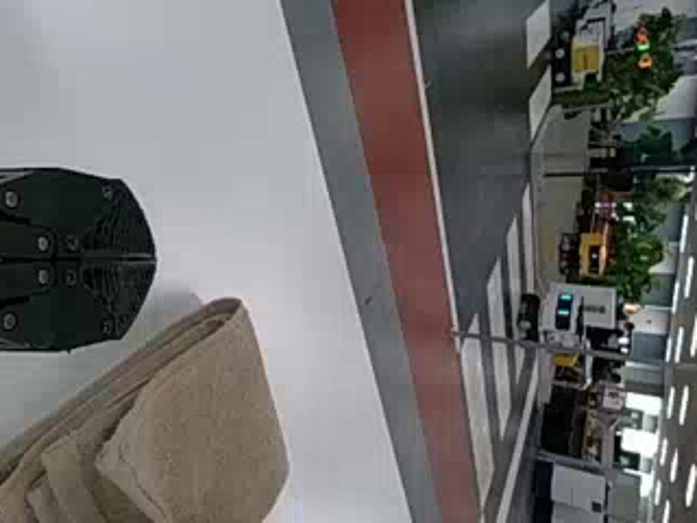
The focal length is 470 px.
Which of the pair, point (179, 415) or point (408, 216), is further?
point (408, 216)

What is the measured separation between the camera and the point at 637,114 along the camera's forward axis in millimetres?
7867

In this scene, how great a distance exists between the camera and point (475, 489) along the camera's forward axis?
481.8 cm

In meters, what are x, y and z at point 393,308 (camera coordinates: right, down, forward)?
(0.249, 0.268, 2.737)

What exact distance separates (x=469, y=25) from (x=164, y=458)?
4167mm

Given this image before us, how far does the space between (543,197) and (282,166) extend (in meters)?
7.63

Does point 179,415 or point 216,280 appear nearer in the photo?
point 179,415

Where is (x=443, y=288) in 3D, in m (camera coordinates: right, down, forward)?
(0.691, 0.201, 3.554)

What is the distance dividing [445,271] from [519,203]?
115.43 inches

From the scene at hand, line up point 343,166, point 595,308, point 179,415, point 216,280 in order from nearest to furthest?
point 179,415 → point 216,280 → point 343,166 → point 595,308

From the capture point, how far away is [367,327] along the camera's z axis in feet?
8.08

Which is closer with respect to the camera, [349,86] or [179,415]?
[179,415]

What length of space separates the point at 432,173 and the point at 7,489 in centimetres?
313.8

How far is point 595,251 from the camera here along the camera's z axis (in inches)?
350.17

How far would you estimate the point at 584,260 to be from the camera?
877.9 cm

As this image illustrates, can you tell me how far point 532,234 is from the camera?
22.643 feet

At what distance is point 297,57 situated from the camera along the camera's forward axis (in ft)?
5.91

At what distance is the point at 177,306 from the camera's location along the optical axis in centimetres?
35.1

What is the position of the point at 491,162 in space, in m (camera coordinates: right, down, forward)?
(1.364, -0.957, 4.657)

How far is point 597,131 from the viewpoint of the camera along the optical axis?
28.664 ft

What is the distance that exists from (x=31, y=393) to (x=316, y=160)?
33.6 cm

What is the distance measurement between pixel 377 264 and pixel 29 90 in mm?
2311

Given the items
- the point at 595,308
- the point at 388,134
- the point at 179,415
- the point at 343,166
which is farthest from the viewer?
the point at 595,308
